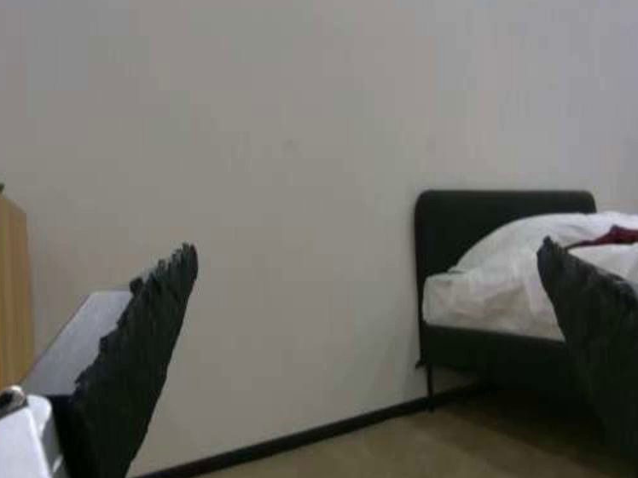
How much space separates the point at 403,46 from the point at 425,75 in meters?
0.155

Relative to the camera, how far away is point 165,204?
155.1cm

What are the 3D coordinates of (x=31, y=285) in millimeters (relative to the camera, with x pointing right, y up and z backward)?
(-917, -114, -1353)

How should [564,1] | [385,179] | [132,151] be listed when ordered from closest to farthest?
[132,151], [385,179], [564,1]

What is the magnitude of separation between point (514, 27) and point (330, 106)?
4.295 ft

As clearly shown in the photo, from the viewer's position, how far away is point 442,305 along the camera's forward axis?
70.50 inches

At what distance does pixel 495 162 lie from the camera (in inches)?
88.59

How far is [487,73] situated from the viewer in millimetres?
2281

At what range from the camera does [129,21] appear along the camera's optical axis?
154.1 cm

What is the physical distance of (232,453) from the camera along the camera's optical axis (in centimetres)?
155.6

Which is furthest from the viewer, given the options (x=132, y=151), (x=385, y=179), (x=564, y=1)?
(x=564, y=1)

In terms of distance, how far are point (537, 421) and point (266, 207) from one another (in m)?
1.276

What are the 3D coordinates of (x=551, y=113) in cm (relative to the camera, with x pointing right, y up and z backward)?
(141.0, 57.0, -247.7)

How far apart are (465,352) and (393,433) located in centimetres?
39.0

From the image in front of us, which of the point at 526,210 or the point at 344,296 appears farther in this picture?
the point at 526,210

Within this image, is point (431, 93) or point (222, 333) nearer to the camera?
point (222, 333)

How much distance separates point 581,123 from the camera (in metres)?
2.595

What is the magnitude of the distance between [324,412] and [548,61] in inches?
82.24

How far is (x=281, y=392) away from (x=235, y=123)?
0.827 metres

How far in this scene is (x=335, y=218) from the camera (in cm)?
182.1

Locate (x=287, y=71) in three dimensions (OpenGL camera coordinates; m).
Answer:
(-0.129, 0.530, -1.785)

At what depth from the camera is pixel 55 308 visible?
1393mm

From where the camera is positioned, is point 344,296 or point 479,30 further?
point 479,30
